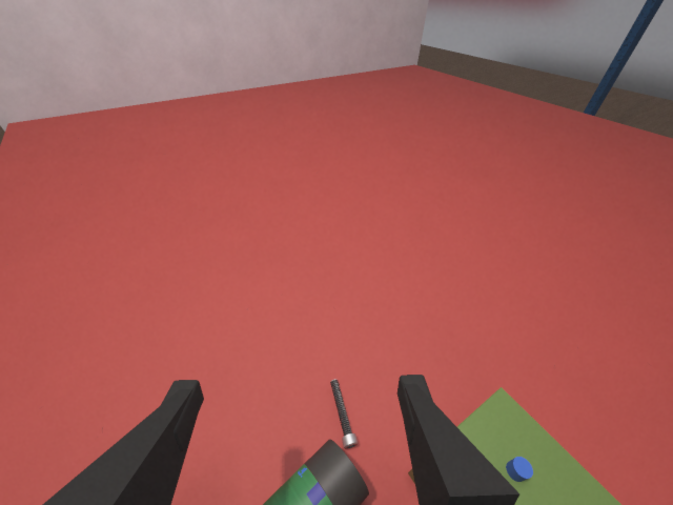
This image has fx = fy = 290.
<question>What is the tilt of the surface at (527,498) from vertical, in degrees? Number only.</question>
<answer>90</answer>
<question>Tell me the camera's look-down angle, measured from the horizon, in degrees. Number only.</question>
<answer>43</answer>
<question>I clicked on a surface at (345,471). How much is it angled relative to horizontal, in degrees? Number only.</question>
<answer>10</answer>
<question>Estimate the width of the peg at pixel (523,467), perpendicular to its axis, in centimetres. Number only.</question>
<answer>0.9</answer>
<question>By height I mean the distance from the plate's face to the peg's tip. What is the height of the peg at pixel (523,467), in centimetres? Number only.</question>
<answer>0.9</answer>
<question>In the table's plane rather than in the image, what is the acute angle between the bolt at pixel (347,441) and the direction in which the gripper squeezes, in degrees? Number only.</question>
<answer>77</answer>
